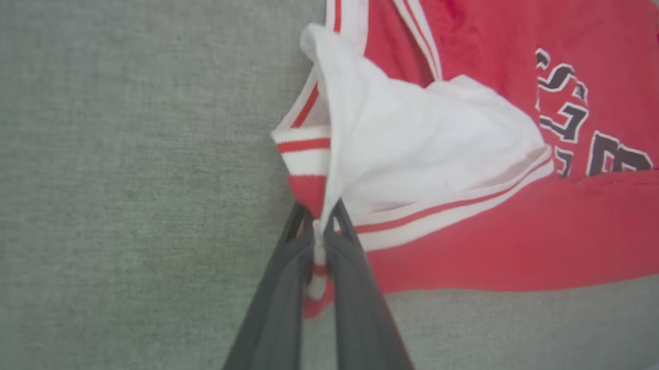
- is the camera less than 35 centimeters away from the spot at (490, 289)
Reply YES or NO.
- YES
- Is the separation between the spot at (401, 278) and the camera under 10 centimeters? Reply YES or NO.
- NO
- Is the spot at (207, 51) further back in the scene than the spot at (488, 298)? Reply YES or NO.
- NO
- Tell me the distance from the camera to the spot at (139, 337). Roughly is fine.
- 11 centimeters
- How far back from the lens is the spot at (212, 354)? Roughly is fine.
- 12 centimeters
